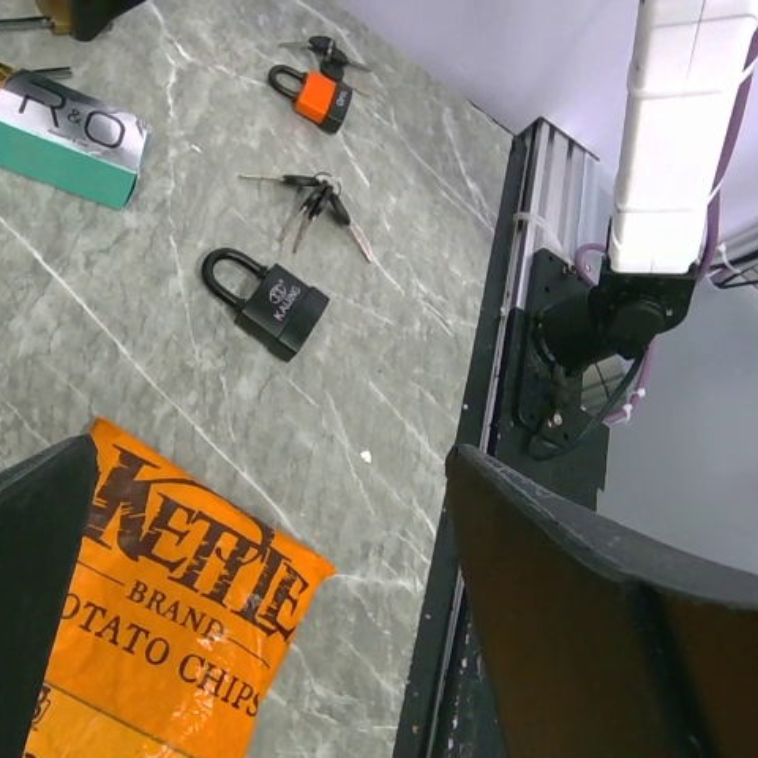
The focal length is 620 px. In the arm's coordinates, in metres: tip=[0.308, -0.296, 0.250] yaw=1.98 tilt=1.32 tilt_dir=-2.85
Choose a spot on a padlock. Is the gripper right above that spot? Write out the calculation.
Padlock: pixel (281, 315)
Spot straight below the gripper: (115, 558)
Offset right in the picture ~ 0.089 m
Offset up in the picture ~ 0.167 m
Picture right, in the arm's axes = (cos(yaw), sin(yaw)) = (cos(1.98), sin(1.98)) = (-0.398, 0.917)
Picture up, in the arm's axes = (-sin(yaw), cos(yaw)) = (-0.917, -0.398)
Move = offset right * picture right + offset up * picture up = 0.089 * (-0.398, 0.917) + 0.167 * (-0.917, -0.398) = (-0.189, 0.015) m
New position = tip + move = (0.308, -0.296) + (-0.189, 0.015) = (0.119, -0.281) m
Distance to move = sqrt((-0.189)**2 + 0.015**2) = 0.190 m
Lined up (within 0.02 m)? 0.190 >= 0.02, so no
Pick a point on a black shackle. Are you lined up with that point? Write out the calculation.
Black shackle: pixel (225, 253)
Spot straight below the gripper: (115, 558)
Offset right in the picture ~ 0.051 m
Offset up in the picture ~ 0.215 m
Picture right, in the arm's axes = (cos(yaw), sin(yaw)) = (cos(1.98), sin(1.98)) = (-0.398, 0.917)
Picture up, in the arm's axes = (-sin(yaw), cos(yaw)) = (-0.917, -0.398)
Move = offset right * picture right + offset up * picture up = 0.051 * (-0.398, 0.917) + 0.215 * (-0.917, -0.398) = (-0.217, -0.039) m
New position = tip + move = (0.308, -0.296) + (-0.217, -0.039) = (0.091, -0.335) m
Distance to move = sqrt((-0.217)**2 + (-0.039)**2) = 0.220 m
Lined up (within 0.02 m)? 0.220 >= 0.02, so no
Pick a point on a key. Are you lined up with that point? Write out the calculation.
Key: pixel (340, 213)
Spot straight below the gripper: (115, 558)
Offset right in the picture ~ 0.142 m
Offset up in the picture ~ 0.278 m
Picture right, in the arm's axes = (cos(yaw), sin(yaw)) = (cos(1.98), sin(1.98)) = (-0.398, 0.917)
Picture up, in the arm's axes = (-sin(yaw), cos(yaw)) = (-0.917, -0.398)
Move = offset right * picture right + offset up * picture up = 0.142 * (-0.398, 0.917) + 0.278 * (-0.917, -0.398) = (-0.311, 0.020) m
New position = tip + move = (0.308, -0.296) + (-0.311, 0.020) = (-0.003, -0.276) m
Distance to move = sqrt((-0.311)**2 + 0.020**2) = 0.312 m
Lined up (within 0.02 m)? 0.312 >= 0.02, so no
